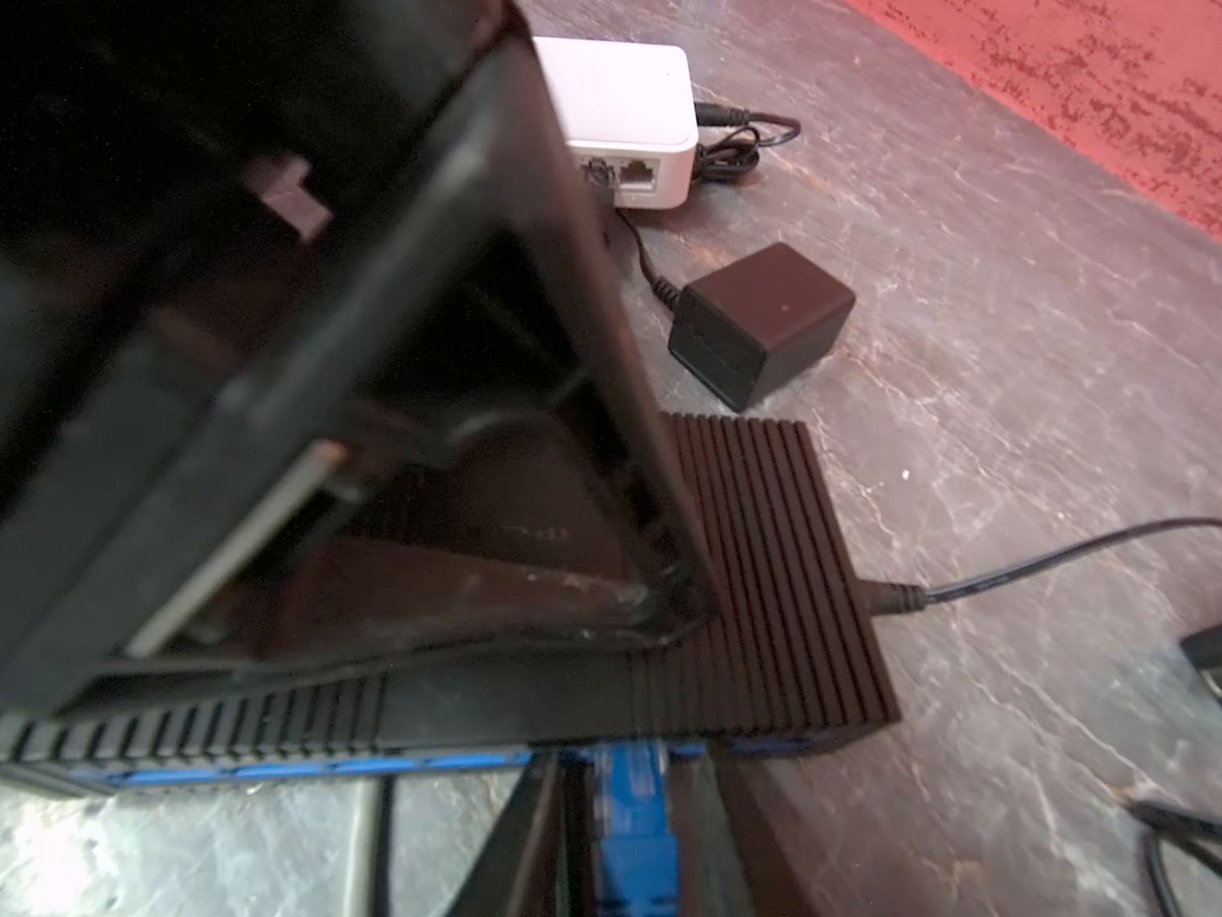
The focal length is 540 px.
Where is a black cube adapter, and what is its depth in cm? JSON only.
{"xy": [763, 325], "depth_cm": 15.8}
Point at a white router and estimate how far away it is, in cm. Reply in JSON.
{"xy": [625, 109], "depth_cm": 20.1}
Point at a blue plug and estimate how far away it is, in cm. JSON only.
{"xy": [637, 831], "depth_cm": 8.1}
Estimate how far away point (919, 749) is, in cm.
12.6
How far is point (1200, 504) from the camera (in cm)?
19.4
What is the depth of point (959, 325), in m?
0.228
